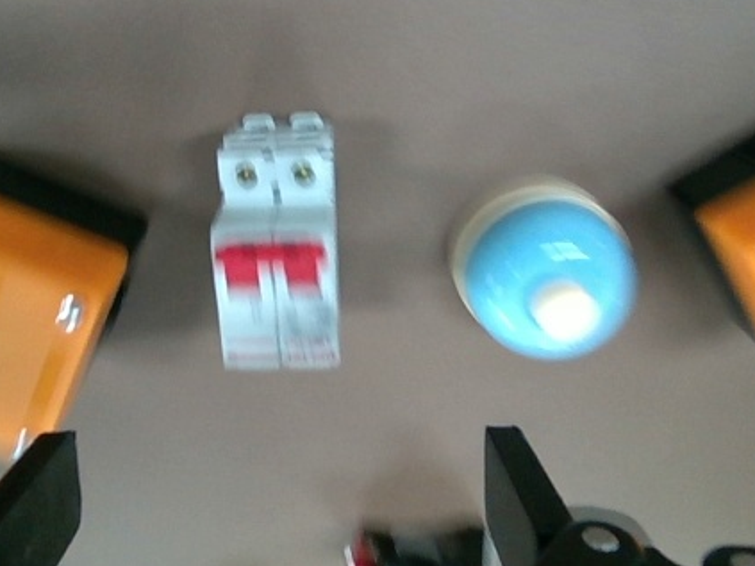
<question>From this photo, how wide is the breaker at 277,266?</question>
<answer>Maybe 0.035 metres.</answer>
<question>What is the longest measurement of the breaker at 277,266?</question>
<answer>I'd say 0.088 metres.</answer>
